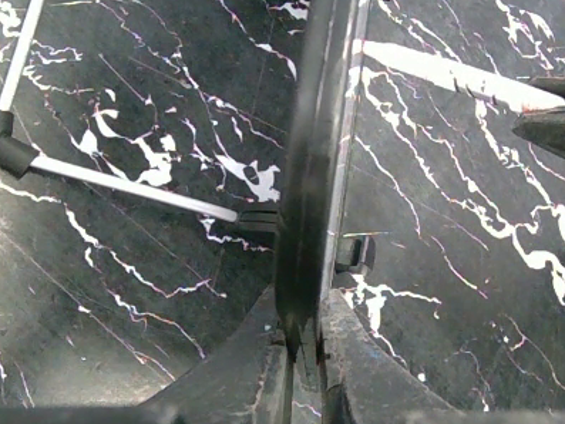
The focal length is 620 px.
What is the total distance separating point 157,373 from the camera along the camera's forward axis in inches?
9.65

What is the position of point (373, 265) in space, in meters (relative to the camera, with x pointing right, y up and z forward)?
(0.047, -0.027, 0.314)

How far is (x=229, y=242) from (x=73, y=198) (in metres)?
0.069

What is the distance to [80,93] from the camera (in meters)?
0.254

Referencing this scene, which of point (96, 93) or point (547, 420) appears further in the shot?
point (96, 93)

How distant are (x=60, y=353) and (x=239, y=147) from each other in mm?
119

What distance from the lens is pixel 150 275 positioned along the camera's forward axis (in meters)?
0.252

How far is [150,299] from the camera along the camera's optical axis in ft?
0.820

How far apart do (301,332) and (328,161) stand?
0.095 feet

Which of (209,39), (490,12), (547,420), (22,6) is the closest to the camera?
(547,420)

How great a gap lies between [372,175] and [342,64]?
0.776ft

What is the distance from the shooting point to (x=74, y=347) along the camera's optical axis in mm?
231

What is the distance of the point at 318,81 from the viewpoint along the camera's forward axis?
94 millimetres

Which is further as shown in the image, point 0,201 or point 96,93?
point 96,93

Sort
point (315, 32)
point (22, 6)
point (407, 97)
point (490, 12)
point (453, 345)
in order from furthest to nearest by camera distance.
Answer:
1. point (490, 12)
2. point (407, 97)
3. point (453, 345)
4. point (22, 6)
5. point (315, 32)

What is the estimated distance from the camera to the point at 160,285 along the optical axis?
0.254m

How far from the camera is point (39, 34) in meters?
0.251

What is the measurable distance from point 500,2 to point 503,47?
0.035m

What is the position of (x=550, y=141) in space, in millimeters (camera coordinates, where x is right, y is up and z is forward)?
(98, 26, 221)

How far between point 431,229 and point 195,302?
14.9 centimetres

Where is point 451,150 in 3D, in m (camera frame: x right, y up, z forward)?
(0.102, 0.037, 0.367)

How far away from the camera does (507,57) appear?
42.1cm
